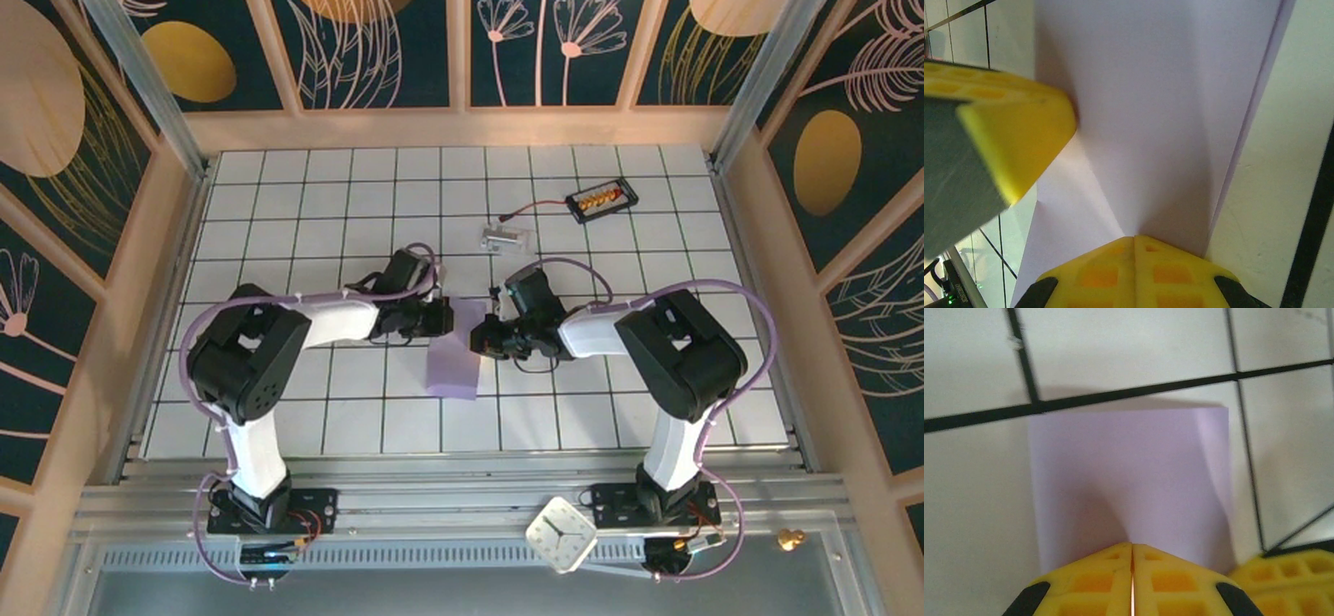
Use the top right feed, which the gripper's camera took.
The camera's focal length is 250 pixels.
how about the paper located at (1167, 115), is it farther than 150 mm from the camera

no

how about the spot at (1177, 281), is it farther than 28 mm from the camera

yes

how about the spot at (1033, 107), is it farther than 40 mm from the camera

yes

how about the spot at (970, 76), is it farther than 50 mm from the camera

yes

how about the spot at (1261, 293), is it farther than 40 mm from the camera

yes

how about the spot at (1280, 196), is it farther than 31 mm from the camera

yes

